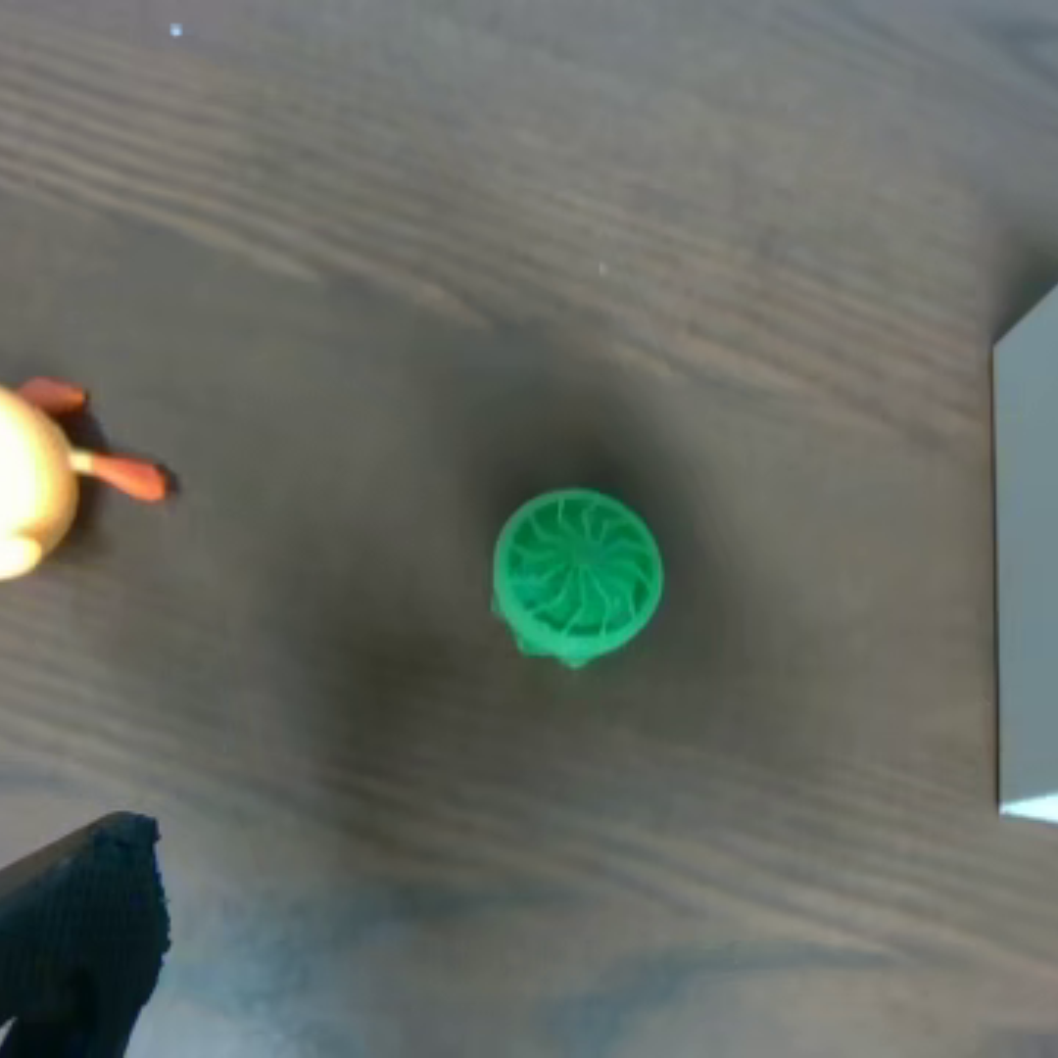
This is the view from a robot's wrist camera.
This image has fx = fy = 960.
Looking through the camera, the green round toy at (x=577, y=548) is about 28.9 cm away.
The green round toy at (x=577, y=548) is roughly 5.1 cm across.
